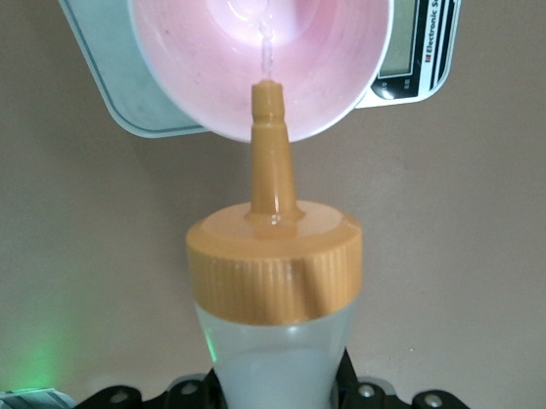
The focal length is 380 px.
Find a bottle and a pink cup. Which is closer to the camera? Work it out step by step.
Bottle: pixel (275, 258), depth ≈ 8.4 cm
Pink cup: pixel (199, 34), depth ≈ 15.3 cm
Compare the depths: 8.4 < 15.3
Answer: bottle
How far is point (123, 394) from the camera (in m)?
0.110
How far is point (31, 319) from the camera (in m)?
0.367
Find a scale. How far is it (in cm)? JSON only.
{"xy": [414, 70], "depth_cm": 23.1}
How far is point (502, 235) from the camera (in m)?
0.366
